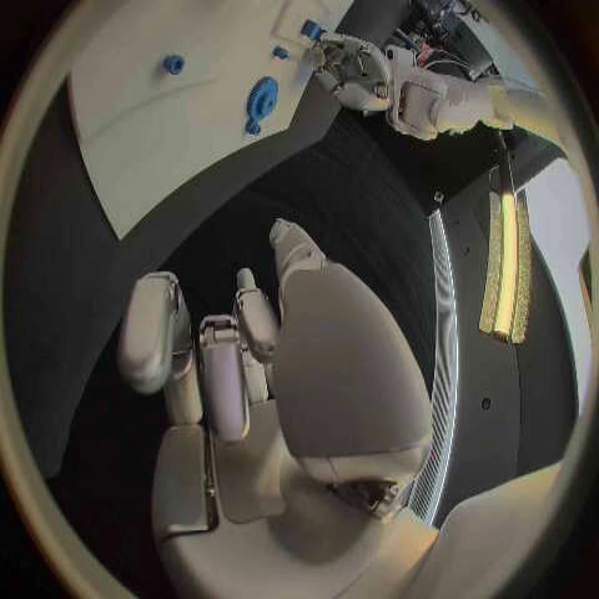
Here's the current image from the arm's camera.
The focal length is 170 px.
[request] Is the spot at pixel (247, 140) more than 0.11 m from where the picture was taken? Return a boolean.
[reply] True
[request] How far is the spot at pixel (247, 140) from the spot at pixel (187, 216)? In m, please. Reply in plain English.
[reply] 0.152 m or so.
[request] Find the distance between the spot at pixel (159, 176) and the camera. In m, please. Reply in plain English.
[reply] 0.136 m.
